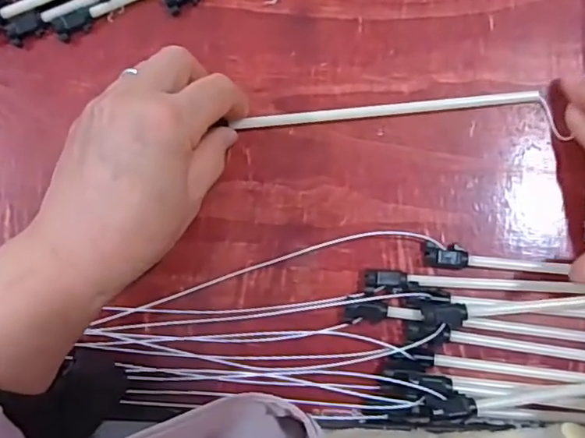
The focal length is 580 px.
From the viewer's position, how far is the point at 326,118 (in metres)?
0.34

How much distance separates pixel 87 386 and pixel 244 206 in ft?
0.41

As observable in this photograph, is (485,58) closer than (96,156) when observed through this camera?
No

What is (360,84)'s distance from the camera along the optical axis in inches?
13.42

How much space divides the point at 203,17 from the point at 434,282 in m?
0.21

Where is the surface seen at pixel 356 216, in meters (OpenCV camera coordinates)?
(0.037, -0.002, 0.334)

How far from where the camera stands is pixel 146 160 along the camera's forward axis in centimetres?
25.9

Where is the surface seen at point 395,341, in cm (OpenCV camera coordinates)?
(5.7, 6.8, 32.2)

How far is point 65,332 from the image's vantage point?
0.26 meters

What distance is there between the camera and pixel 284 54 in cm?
34.7

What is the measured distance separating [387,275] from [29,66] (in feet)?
0.82

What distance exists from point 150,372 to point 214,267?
0.07m

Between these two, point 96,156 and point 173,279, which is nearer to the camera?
point 96,156

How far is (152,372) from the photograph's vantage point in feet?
1.05

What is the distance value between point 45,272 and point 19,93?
154mm

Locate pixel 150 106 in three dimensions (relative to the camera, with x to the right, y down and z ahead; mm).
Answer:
(-64, -51, 262)

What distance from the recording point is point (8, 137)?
35.1 cm

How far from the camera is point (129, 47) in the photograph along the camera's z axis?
347mm

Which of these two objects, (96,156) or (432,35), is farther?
(432,35)

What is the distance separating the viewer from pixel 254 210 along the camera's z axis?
335 mm

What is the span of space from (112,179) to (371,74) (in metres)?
0.17
